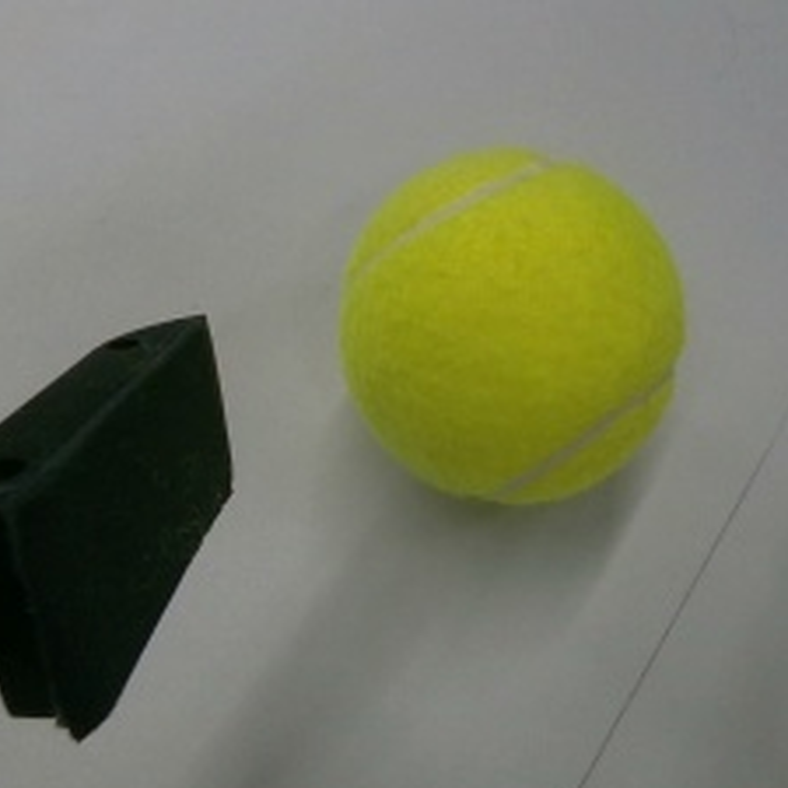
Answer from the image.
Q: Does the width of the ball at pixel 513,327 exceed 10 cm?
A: No.
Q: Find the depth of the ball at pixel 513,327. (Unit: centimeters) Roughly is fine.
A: 12 cm.
